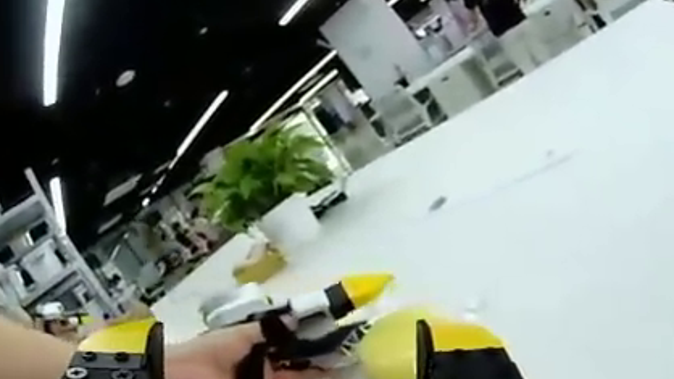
Which one is more distant from the lens: the green plant at (274, 165) or the yellow silicone block at (389, 345)?
Answer: the green plant
How long is the green plant at (274, 165), as best you can tell? Round it.
Answer: 14 inches
20 inches wide hole, the green plant at (274, 165) pass or not
Answer: yes
